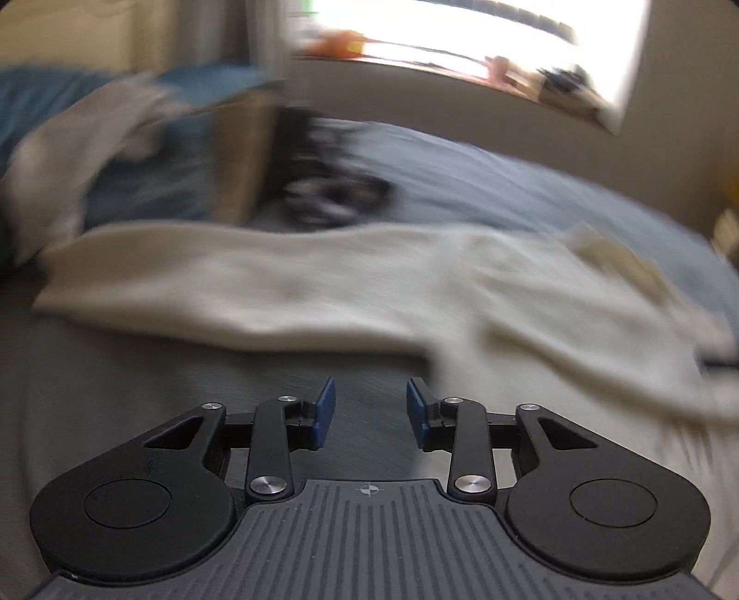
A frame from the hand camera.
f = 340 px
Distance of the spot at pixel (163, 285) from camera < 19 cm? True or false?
False.
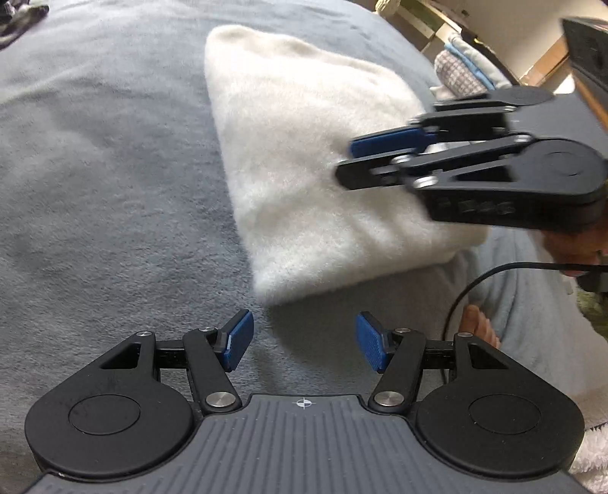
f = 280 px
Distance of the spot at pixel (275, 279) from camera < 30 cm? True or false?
True.
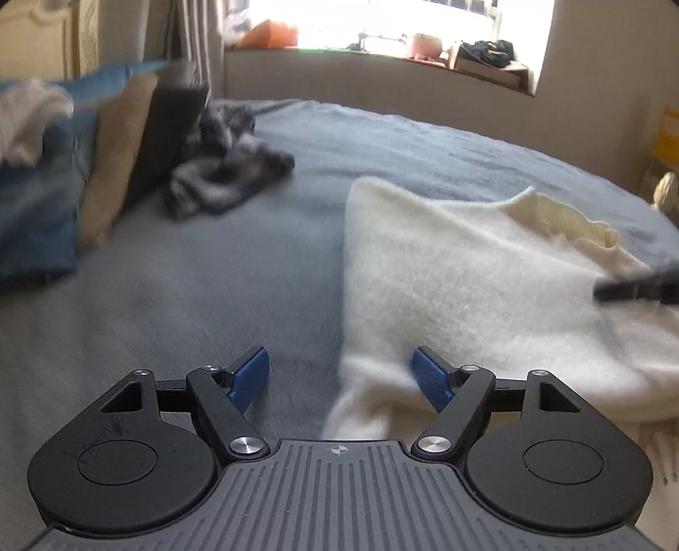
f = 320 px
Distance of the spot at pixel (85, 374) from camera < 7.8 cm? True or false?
False.
